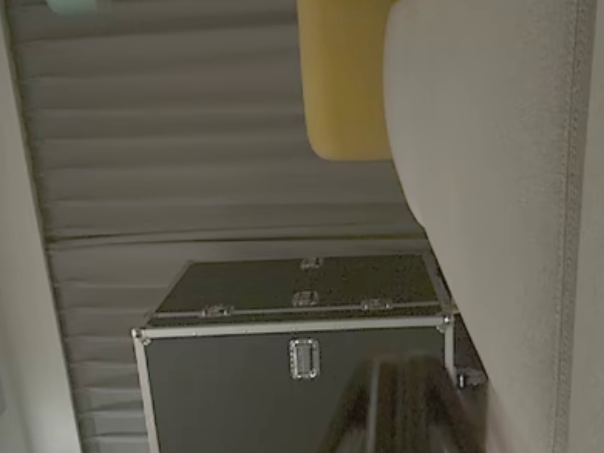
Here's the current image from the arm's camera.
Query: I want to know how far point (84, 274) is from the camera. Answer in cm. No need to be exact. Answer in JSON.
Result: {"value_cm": 392}
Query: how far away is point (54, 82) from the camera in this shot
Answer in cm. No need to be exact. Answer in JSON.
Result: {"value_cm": 371}
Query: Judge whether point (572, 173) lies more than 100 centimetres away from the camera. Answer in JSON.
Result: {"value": false}
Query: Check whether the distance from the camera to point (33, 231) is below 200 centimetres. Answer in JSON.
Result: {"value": false}
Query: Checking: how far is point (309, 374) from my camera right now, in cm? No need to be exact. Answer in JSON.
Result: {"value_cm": 276}
